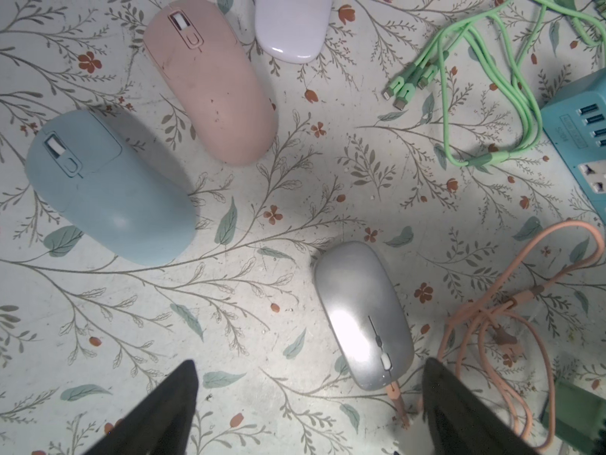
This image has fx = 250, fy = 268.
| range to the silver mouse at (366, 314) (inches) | 7.5 |
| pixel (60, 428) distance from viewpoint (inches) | 7.2 |
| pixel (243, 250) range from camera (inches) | 7.9 |
